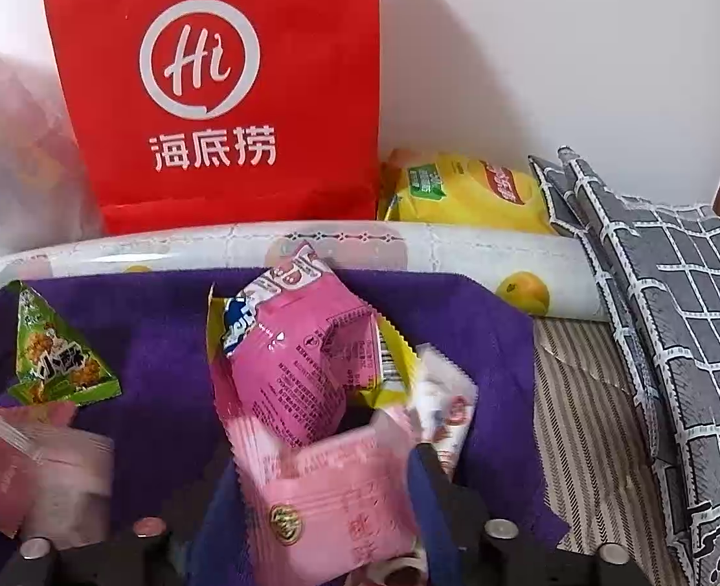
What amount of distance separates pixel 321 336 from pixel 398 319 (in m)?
0.084

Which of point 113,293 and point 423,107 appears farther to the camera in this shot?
point 423,107

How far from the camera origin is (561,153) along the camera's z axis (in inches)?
10.14

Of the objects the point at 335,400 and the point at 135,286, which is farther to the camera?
the point at 135,286

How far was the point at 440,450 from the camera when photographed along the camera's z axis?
5.74 inches

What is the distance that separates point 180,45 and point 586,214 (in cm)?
28.3

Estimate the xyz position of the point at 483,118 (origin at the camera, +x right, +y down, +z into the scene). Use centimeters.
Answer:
(11.9, -16.9, 34.6)

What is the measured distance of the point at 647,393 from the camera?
0.175 metres

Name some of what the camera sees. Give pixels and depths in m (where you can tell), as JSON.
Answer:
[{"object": "bright pink square snack packet", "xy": [336, 518]}, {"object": "red paper carrier bag", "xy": [213, 70], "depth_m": 0.209}, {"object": "large puffy pink snack bag", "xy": [298, 355], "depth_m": 0.142}]

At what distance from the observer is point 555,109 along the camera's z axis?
0.332 m

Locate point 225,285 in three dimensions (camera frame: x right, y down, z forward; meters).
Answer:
(-0.078, -0.006, 0.223)

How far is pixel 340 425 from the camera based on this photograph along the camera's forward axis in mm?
155

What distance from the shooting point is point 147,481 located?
0.150 meters

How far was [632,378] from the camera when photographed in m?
0.192

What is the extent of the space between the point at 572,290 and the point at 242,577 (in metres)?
0.246

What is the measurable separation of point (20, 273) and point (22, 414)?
14.6cm

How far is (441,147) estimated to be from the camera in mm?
365

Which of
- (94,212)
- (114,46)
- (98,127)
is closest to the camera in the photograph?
(114,46)
